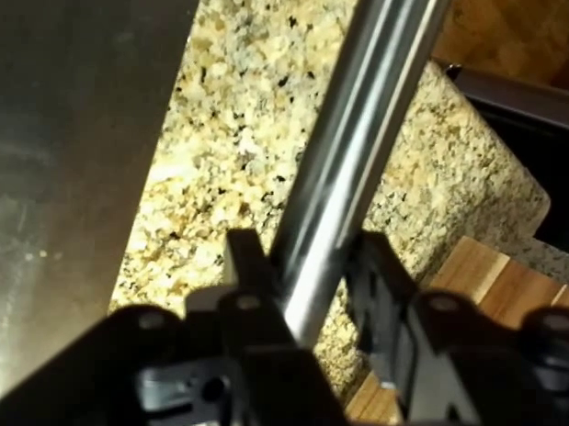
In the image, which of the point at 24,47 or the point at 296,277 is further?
the point at 24,47

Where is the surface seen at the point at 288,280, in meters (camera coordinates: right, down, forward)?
(0.000, 0.016, 0.161)

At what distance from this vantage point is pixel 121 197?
0.24 meters

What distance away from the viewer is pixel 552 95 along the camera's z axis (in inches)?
32.51

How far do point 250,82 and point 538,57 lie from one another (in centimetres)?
187.7

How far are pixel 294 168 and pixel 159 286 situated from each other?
128mm

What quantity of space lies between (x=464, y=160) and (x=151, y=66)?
0.42m

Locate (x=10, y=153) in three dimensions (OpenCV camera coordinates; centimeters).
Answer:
(-8.5, -1.9, 20.1)

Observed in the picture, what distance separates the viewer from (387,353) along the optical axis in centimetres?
14.6

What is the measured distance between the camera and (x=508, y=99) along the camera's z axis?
0.84 metres

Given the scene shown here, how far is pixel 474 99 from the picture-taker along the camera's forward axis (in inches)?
33.76

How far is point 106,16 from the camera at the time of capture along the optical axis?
0.679ft

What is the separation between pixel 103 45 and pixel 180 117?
19.8 cm

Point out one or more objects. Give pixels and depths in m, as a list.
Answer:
- bar (384, 74): 0.151 m

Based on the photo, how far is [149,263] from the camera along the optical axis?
437 mm

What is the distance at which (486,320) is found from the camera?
0.423 ft

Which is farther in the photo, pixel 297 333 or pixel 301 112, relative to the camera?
pixel 301 112

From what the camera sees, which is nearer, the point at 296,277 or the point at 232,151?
the point at 296,277
